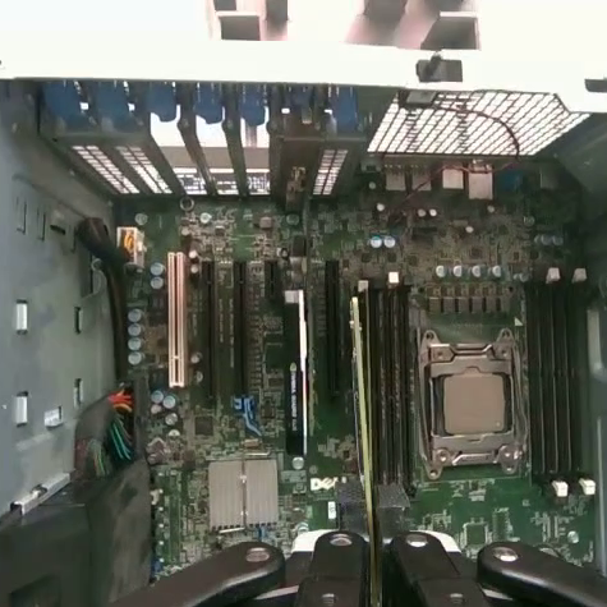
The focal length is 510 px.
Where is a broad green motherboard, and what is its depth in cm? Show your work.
Pixel: (442, 265)
Endpoints: (150, 390), (577, 372)
Apparent span = √((577 - 150)² + (390 - 372)²) = 427 px
Real span ≈ 29.6 cm
Depth = focal length · real span / apparent span = 510 · 29.6 / 427 = 35.4 cm
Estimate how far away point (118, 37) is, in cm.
18.8
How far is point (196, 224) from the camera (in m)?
0.339
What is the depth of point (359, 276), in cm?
34.9
